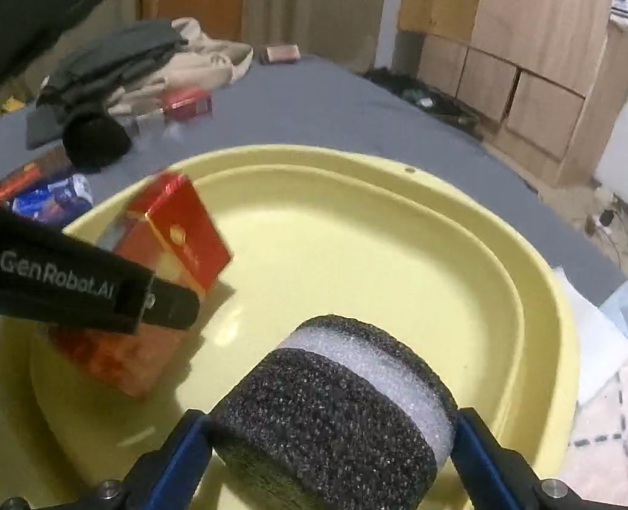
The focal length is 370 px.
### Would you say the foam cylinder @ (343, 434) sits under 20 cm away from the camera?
Yes.

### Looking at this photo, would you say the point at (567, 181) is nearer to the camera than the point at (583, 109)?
No.

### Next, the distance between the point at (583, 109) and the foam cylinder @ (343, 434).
191.1 cm.

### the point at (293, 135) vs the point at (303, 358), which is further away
The point at (293, 135).

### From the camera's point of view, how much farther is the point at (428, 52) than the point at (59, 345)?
197.8 cm.

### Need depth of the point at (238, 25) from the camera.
166.0 cm.

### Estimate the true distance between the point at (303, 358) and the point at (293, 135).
35.6 cm.

